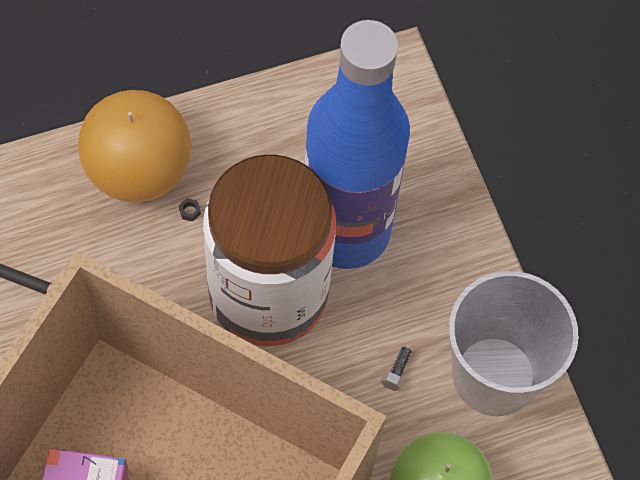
Straight-line distance, the cup @ 509,341 to pixel 252,478: 18.6 centimeters.
Straight-line distance, the bottle @ 361,143 to the nut @ 186,204: 19.2 centimeters.
Straight-line distance, the jar @ 269,249 to pixel 168,127: 14.7 centimeters.
Straight-line distance, pixel 365,226 to pixel 102,300: 16.8 centimeters.
